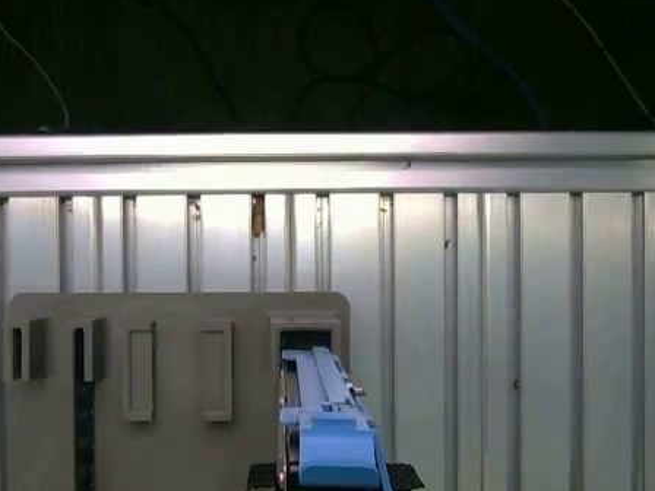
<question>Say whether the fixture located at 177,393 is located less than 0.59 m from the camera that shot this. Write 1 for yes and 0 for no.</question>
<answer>1</answer>
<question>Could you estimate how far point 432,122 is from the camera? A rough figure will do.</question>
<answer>1.23 m</answer>
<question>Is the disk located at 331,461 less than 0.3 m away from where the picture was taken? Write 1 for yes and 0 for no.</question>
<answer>1</answer>
